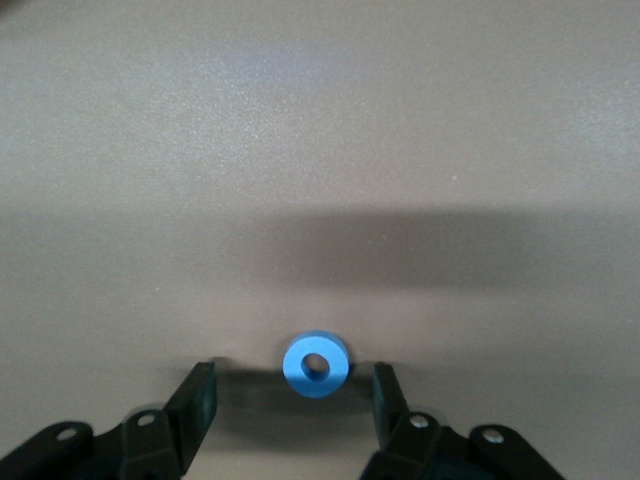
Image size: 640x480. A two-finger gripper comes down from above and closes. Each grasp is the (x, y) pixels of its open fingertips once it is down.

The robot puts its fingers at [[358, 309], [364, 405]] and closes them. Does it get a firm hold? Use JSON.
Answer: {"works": false, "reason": "slips"}

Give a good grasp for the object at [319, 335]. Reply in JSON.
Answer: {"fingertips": [[259, 349], [376, 370]]}

